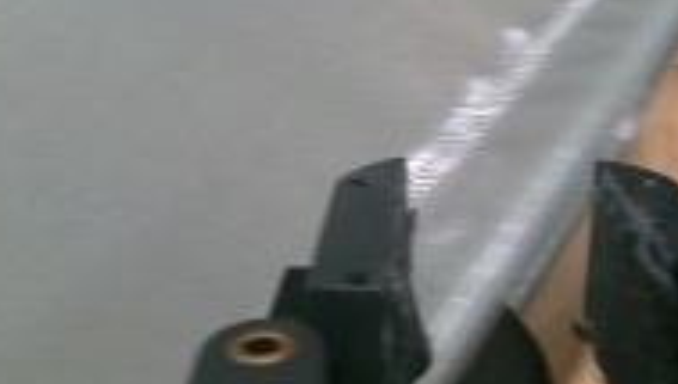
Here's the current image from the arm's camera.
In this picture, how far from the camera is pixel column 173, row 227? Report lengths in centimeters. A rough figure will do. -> About 18 cm.
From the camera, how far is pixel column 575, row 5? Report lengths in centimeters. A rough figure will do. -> About 20 cm.
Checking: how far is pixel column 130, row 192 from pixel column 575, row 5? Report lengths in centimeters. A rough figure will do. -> About 12 cm.
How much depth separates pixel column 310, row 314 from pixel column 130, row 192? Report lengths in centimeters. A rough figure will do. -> About 10 cm.
